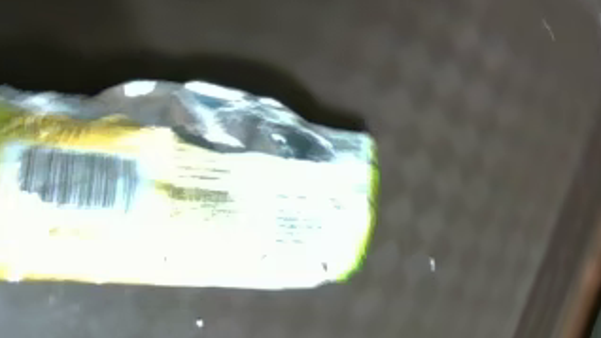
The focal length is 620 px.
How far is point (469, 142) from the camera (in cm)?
24.4
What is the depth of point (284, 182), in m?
0.179
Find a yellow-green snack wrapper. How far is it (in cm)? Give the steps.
Pixel: (157, 182)
Edges: (131, 282), (136, 81)
Apparent size = sqrt((136 - 131)^2 + (282 - 81)^2) = 201 px
Physical size: about 5.2 cm
Depth = focal length * physical size / apparent size = 620 * 5.2 / 201 = 16.0 cm
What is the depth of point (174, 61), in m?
0.169
